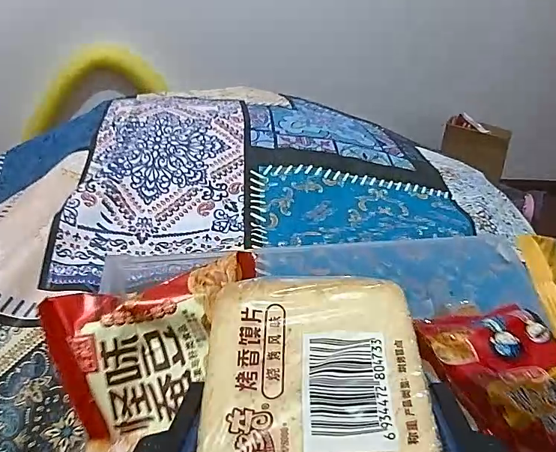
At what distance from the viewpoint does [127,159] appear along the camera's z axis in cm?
41.8

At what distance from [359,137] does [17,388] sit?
0.44 metres

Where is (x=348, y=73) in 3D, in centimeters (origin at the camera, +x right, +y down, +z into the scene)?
(20.4, -46.1, 132.5)

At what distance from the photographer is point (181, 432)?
0.09 meters

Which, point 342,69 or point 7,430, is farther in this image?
point 342,69

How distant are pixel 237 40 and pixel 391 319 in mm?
1227

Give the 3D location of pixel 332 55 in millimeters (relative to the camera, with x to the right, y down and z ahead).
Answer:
(150, -502, 1284)

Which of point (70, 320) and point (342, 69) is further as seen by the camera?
point (342, 69)

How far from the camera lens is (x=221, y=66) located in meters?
1.24

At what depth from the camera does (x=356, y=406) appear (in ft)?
0.31

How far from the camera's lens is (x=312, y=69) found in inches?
51.14

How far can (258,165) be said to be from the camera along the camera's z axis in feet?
1.48

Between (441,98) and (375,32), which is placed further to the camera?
(441,98)

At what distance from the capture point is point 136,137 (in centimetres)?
44.9

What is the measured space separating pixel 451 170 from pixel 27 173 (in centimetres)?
52.2

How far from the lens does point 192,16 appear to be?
1.14 m

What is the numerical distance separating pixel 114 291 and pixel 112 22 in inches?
43.07

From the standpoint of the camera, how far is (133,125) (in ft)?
1.55

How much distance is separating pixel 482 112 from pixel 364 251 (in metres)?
1.45

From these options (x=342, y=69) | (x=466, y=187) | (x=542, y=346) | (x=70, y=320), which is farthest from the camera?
(x=342, y=69)

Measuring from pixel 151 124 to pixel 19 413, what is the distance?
0.31 metres

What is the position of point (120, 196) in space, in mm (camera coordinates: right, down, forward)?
(-140, -28, 393)

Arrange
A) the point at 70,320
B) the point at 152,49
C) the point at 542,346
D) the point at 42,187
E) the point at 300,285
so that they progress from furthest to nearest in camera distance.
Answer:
the point at 152,49, the point at 42,187, the point at 542,346, the point at 70,320, the point at 300,285
